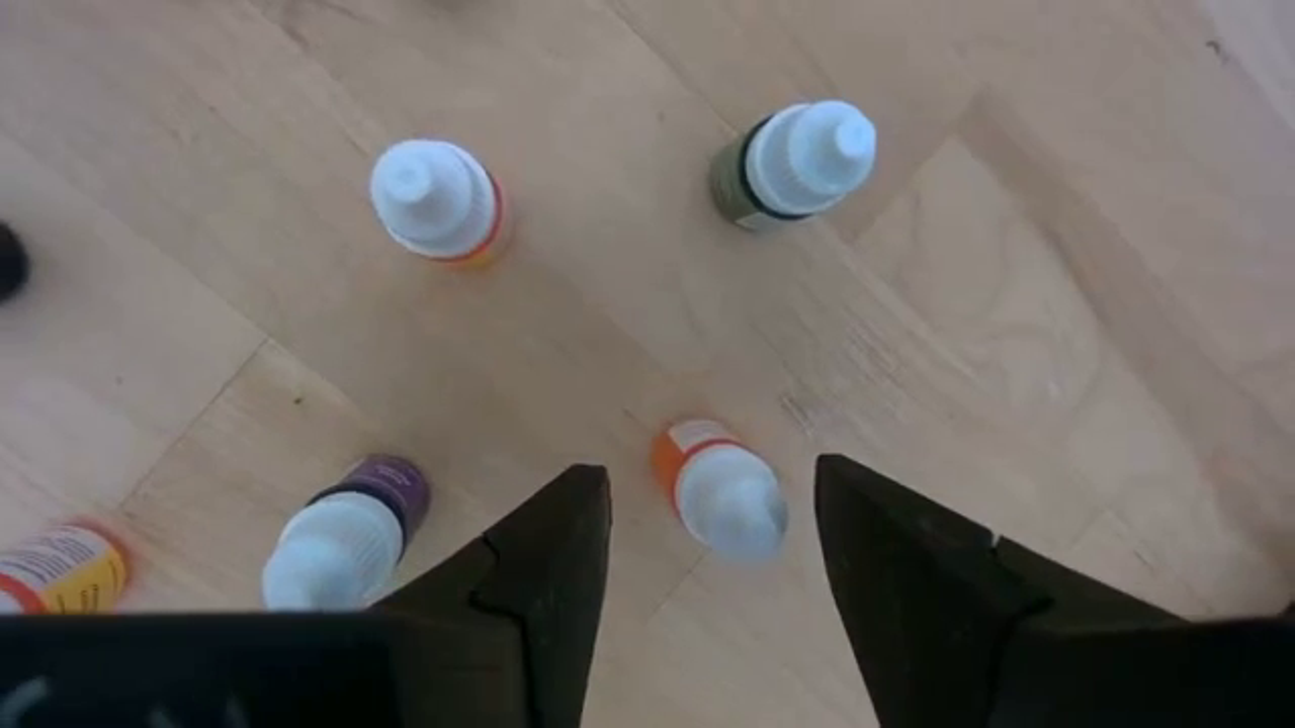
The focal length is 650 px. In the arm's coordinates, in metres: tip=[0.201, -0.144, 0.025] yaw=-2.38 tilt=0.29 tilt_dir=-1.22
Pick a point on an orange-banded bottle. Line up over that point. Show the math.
Orange-banded bottle: at (721, 486)
Spot straight below the gripper: (713, 479)
Gap right in the image ≈ 0.000 m
Gap up in the image ≈ 0.000 m
Image right, in the arm's axes = (cos(yaw), sin(yaw)) = (cos(-2.38), sin(-2.38)) = (-0.724, -0.690)
Image up, in the arm's axes = (-sin(yaw), cos(yaw)) = (0.690, -0.724)
Move = gap right × image right + gap up × image up = 0.000 × (-0.724, -0.690) + 0.000 × (0.690, -0.724) = (0.000, 0.000) m
New position = tip + move = (0.201, -0.144) + (0.000, 0.000) = (0.201, -0.144) m
Distance to move = √(0.000² + 0.000²) = 0.000 m
Lined up before moving (within 0.02 m)? 0.000 < 0.02, so yes
